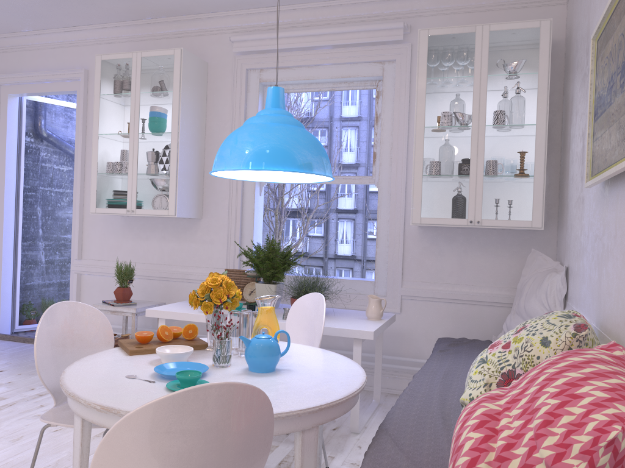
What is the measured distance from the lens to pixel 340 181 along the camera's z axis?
431 cm

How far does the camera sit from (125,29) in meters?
4.77

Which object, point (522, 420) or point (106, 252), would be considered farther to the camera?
point (106, 252)

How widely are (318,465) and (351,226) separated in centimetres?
530

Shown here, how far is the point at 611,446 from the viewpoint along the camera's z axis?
3.65ft

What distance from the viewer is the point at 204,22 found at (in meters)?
4.53

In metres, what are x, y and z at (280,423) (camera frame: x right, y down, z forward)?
(-0.10, 0.57, 1.64)

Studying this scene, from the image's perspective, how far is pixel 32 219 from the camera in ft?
18.3

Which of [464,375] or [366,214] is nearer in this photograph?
[464,375]

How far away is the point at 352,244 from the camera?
7576mm

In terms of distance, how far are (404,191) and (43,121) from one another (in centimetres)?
393

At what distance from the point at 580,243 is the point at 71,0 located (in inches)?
162

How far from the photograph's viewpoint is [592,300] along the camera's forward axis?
2342 millimetres

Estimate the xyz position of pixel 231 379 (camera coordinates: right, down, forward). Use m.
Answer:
(-0.29, 0.52, 1.94)

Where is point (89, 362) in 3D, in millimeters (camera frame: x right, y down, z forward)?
(-865, 500, 2098)

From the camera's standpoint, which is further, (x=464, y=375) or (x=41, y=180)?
(x=41, y=180)

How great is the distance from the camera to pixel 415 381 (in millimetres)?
2550

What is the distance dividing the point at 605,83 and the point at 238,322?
160 cm

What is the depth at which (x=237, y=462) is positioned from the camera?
48.3 inches

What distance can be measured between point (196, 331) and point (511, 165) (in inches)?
86.6

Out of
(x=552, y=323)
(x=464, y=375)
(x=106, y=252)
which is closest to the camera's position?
(x=552, y=323)

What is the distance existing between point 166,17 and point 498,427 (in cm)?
433

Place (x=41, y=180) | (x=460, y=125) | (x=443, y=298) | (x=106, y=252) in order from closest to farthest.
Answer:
1. (x=460, y=125)
2. (x=443, y=298)
3. (x=106, y=252)
4. (x=41, y=180)
